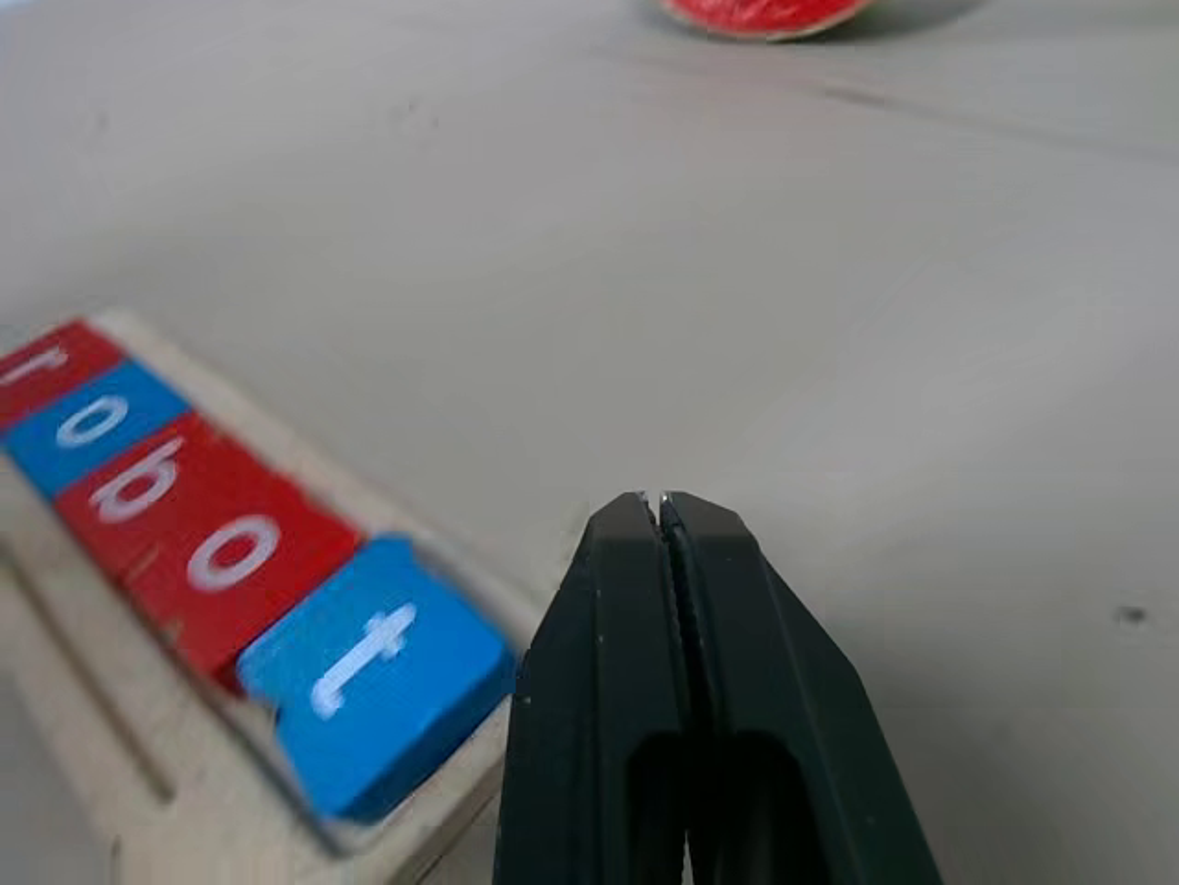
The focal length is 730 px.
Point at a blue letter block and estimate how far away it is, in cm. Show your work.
Location: (382, 668)
Endpoints: (289, 757), (459, 599)
Size in the image = sqrt((459 - 289)^2 + (757 - 599)^2) = 232 px
Real size ≈ 2.8 cm
Distance = focal length * real size / size in the image = 730 * 2.8 / 232 = 8.8 cm
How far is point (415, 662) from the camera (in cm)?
9.5
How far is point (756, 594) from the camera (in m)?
0.07
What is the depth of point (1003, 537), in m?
0.10
